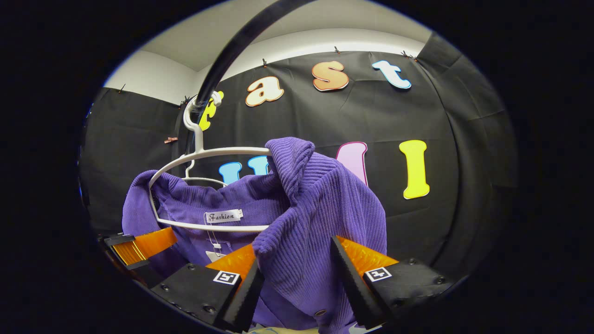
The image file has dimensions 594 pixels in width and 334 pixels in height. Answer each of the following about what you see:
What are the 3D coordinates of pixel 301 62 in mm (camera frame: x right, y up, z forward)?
(23, 754, 681)

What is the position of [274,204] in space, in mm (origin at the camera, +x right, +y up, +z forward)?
(-24, -39, 144)

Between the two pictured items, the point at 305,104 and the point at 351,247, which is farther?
the point at 305,104

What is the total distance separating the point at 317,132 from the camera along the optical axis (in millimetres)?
616

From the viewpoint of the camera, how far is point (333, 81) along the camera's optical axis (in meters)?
0.62

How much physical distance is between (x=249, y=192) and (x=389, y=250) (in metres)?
0.68

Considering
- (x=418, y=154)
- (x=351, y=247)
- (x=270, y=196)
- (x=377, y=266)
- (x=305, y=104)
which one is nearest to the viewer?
(x=377, y=266)

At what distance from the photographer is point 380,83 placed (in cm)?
55.9

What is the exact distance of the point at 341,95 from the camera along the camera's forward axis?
607 mm

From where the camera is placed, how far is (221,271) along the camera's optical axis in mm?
64

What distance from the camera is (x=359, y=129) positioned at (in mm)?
570

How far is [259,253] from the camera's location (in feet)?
0.28

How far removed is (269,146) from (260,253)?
0.10m

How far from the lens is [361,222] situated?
0.12 m

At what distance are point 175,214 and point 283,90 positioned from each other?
778 mm

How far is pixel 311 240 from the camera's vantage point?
0.12 metres

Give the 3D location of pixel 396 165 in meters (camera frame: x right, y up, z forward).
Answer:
(0.399, 0.025, 0.509)

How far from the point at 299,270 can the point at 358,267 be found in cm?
5.2

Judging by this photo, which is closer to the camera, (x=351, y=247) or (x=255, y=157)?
(x=351, y=247)

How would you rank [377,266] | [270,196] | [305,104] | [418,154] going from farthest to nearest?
[305,104] > [418,154] > [270,196] > [377,266]

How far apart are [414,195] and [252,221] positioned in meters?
0.63

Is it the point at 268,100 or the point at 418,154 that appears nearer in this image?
the point at 418,154

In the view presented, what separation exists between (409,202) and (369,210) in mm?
540
